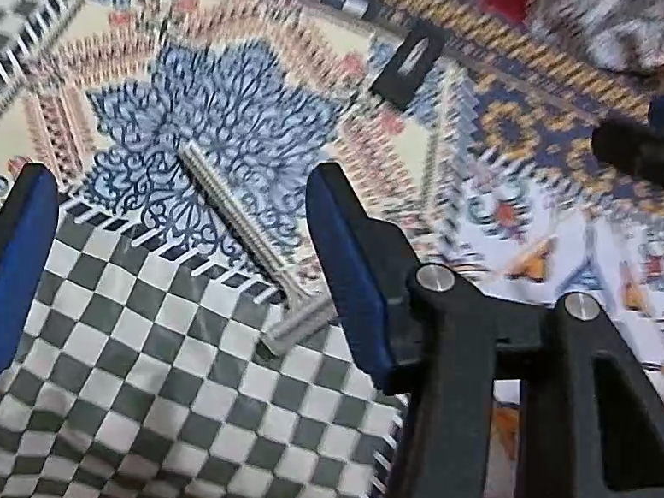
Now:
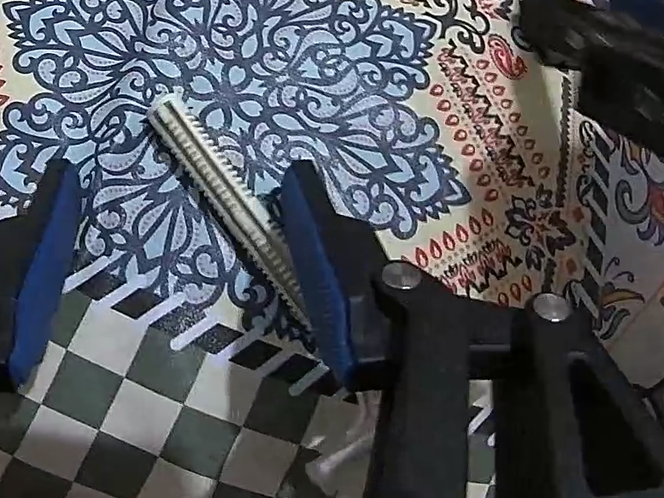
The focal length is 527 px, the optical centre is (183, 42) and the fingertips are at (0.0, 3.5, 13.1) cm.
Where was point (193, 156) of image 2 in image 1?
[203, 176]
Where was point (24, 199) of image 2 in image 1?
[109, 201]
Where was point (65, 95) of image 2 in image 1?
[129, 146]
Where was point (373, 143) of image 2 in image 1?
[301, 171]
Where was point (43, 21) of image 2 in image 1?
[111, 104]
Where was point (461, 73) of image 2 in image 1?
[358, 132]
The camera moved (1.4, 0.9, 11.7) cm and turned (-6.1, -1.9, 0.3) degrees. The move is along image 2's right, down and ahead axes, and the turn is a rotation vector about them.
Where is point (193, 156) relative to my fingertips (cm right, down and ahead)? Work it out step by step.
Match in image 1: (203, 176)
Lens distortion: too large to triangulate
Depth by eye ≈ 12.7 cm
Right of the camera = (x − centre x) × depth ÷ focal length = (193 − 183) × 12.7 ÷ 527 = 0.2 cm
Down from the camera = (y − centre y) × depth ÷ focal length = (156 − 42) × 12.7 ÷ 527 = 2.7 cm
From the fingertips = (right, down, depth) − fingertips = (0.2, 2.7, 12.7) − (0.0, 3.5, 13.1) = (0.2, -0.8, -0.4) cm
Would closing now pinch that exact spot? yes
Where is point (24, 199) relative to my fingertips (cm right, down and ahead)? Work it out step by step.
Match in image 1: (109, 201)
Lens distortion: large, but it mostly cancels out here
With the camera's turn undone = (109, 201) rotated by (6.1, 1.9, -0.3) degrees = (129, 141)
Shift in x = 129 − 24 = 105 px
Pixels from centre = 129 − 183 = -54 px
Depth = (focal length × move right − pixels from centre × move ahead) ÷ shift = (527 × 1.4 − (-54) × 11.7) ÷ 105 = (737.8 − (-631.8)) ÷ 105 = 1369.6 ÷ 105 = 13.0 cm
Right of the camera ≈ -4.2 cm
Down from the camera ≈ 4.1 cm
From the fingertips = (right, down, depth) − fingertips = (-4.2, 4.1, 13.0) − (0.0, 3.5, 13.1) = (-4.2, 0.6, -0.1) cm
Would closing now pinch that exact spot? maybe
